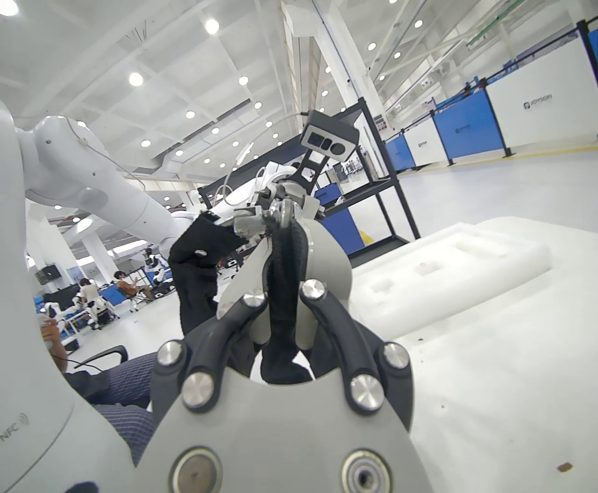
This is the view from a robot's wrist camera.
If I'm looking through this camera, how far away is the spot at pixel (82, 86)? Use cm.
Roughly 317.9 cm from the viewpoint.

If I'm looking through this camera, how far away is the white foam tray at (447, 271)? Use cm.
Roughly 37.0 cm from the viewpoint.

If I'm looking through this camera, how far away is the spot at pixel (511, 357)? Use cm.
Roughly 23.0 cm from the viewpoint.

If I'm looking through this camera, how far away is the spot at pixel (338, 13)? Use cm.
Roughly 343.9 cm from the viewpoint.

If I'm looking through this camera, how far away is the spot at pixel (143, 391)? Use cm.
Roughly 77.0 cm from the viewpoint.

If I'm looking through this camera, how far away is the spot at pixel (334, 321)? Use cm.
Roughly 7.6 cm from the viewpoint.

